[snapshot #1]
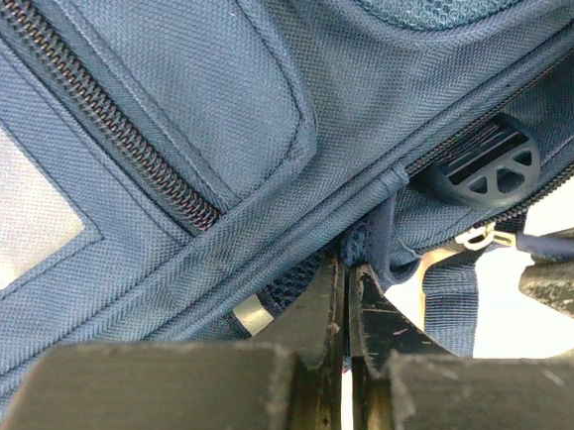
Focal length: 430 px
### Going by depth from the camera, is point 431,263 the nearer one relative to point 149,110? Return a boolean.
False

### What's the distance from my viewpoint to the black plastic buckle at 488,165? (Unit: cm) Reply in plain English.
Depth: 11.8 cm.

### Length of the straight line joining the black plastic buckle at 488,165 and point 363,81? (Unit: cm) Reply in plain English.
roughly 4.6 cm

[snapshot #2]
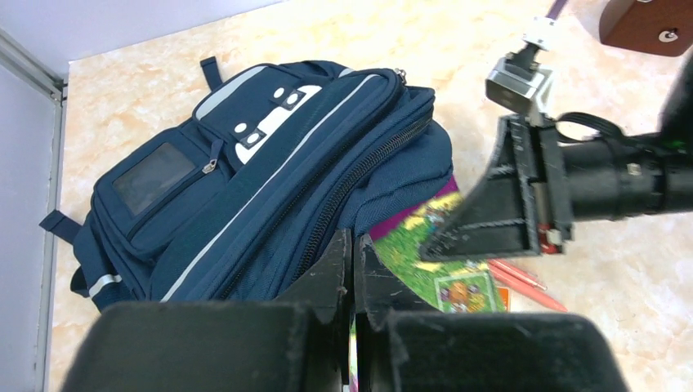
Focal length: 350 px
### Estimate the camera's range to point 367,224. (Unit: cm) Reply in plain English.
It's roughly 25.7 cm from the lens.

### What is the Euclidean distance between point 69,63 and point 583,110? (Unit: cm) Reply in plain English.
Around 79.9 cm.

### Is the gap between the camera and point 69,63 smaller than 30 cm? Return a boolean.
False

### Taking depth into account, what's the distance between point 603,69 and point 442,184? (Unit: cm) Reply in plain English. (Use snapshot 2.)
About 38.9 cm apart.

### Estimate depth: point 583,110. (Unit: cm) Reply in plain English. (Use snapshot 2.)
I'd estimate 46.5 cm.

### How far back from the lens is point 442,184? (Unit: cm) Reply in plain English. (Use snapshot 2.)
Looks like 27.8 cm.

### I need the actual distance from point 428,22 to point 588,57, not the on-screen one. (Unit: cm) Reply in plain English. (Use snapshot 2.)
It comes to 23.7 cm.

